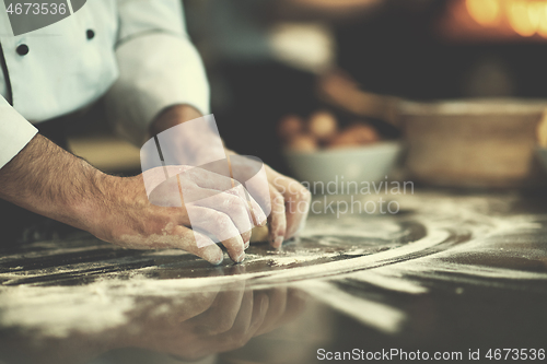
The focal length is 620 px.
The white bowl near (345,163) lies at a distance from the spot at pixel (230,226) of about 43 centimetres.
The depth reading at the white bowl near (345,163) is 99 centimetres.
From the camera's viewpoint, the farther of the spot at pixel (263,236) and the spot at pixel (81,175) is the spot at pixel (263,236).
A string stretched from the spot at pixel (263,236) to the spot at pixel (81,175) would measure 21 centimetres.
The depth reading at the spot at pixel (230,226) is 59 centimetres.
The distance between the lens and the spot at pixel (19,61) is 69 centimetres.
